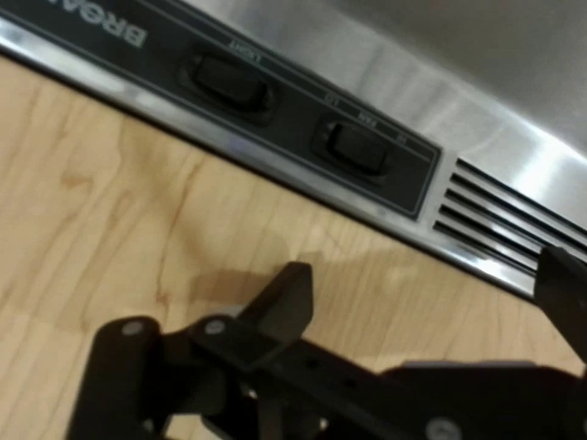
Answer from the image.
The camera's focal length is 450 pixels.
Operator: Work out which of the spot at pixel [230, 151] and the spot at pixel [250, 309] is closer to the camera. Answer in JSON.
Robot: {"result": "spot at pixel [250, 309]"}
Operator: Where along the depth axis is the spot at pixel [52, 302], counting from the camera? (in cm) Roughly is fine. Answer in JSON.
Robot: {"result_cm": 13}
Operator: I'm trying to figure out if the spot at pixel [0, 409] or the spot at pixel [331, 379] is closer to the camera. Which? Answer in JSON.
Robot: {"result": "spot at pixel [331, 379]"}
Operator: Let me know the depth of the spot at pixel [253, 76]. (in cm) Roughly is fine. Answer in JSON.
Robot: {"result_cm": 15}
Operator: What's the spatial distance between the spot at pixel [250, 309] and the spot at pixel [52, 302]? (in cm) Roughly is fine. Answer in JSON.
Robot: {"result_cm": 6}
